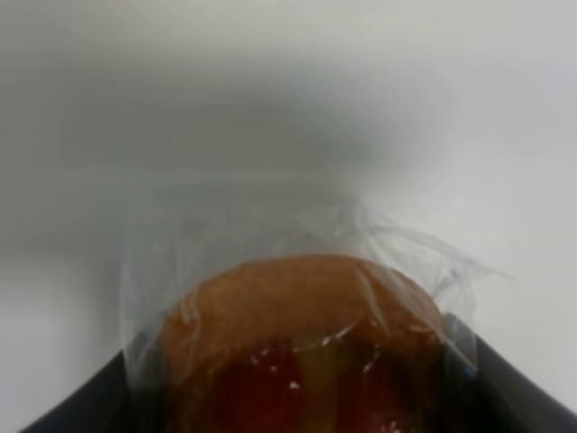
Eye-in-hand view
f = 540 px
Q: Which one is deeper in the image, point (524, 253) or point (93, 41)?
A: point (524, 253)
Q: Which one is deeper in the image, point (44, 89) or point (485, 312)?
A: point (485, 312)
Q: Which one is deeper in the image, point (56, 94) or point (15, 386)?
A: point (15, 386)
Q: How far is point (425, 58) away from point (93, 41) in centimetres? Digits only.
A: 8.3
